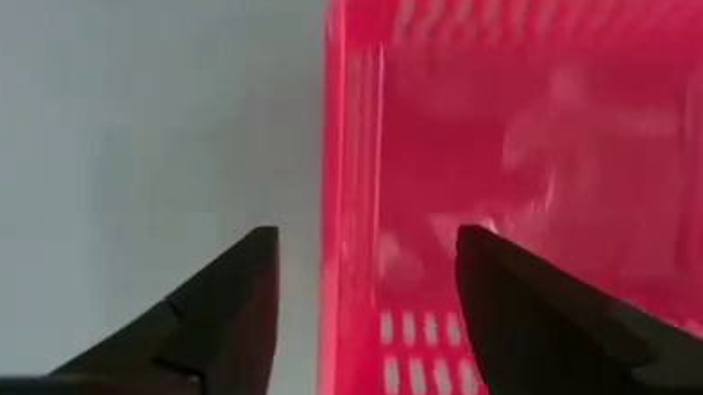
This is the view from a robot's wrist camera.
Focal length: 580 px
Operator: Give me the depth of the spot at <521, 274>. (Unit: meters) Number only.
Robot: 0.085
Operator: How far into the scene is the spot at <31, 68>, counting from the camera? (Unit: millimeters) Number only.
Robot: 185
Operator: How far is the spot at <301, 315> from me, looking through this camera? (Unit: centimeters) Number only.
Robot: 20.3
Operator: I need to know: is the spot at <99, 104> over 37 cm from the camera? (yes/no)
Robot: No
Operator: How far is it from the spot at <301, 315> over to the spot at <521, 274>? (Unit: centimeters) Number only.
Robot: 12.8
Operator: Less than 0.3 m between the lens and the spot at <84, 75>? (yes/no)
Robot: Yes
